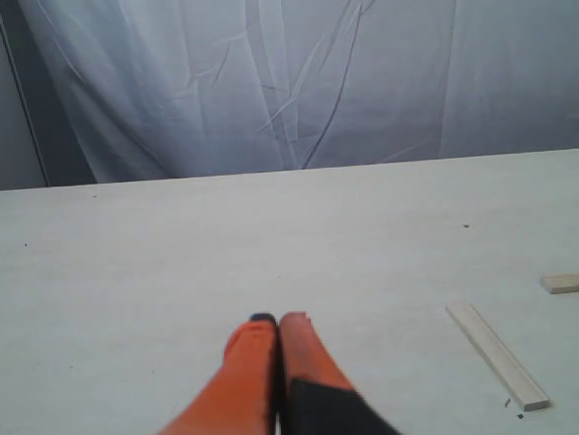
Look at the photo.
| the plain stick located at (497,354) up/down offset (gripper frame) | down by 153 mm |
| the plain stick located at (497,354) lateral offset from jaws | right by 165 mm |
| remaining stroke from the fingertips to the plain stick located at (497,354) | 209 mm |
